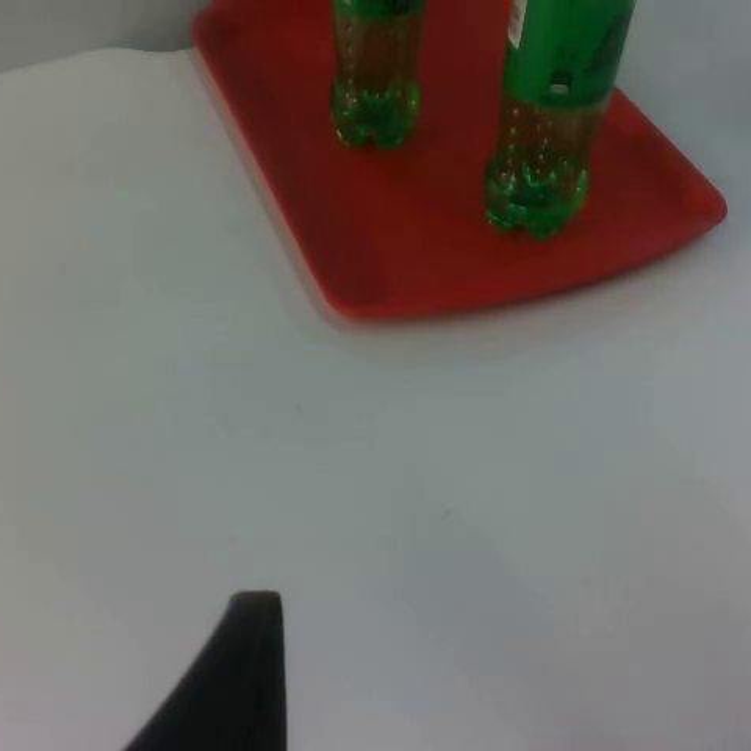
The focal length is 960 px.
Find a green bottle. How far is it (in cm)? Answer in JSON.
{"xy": [565, 43], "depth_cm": 48.4}
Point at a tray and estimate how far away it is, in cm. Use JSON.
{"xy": [399, 243], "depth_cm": 58.1}
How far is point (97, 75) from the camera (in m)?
0.703
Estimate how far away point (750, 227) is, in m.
0.595
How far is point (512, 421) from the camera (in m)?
0.498
